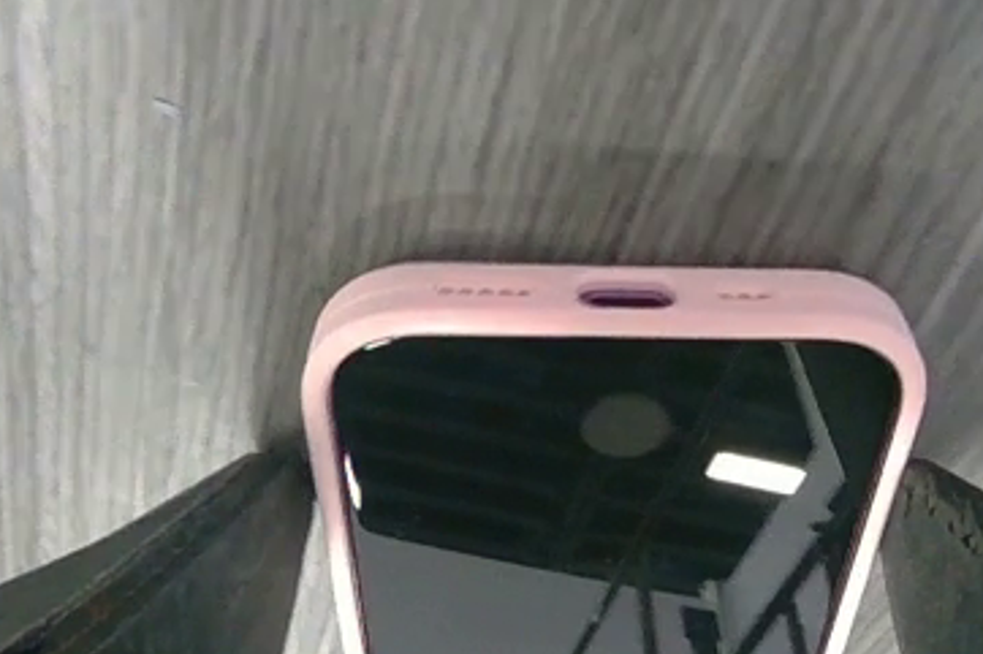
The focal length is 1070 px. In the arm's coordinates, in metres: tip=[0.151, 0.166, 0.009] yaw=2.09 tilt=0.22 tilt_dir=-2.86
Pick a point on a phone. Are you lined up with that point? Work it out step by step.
Phone: pixel (606, 484)
Going straight down, the gripper lands at: (589, 478)
Offset right in the image ≈ 0.002 m
Offset up in the image ≈ 0.009 m
Image right, in the arm's axes = (cos(yaw), sin(yaw)) = (cos(2.09), sin(2.09)) = (-0.496, 0.868)
Image up, in the arm's axes = (-sin(yaw), cos(yaw)) = (-0.868, -0.496)
Move = offset right · image right + offset up · image up = 0.002 · (-0.496, 0.868) + 0.009 · (-0.868, -0.496) = (-0.009, -0.003) m
Goal = tip + move = (0.151, 0.166) + (-0.009, -0.003) = (0.142, 0.163) m
Length of the move = √((-0.009)² + (-0.003)²) = 0.009 m
Lined up (within 0.02 m)? 0.009 < 0.02, so yes
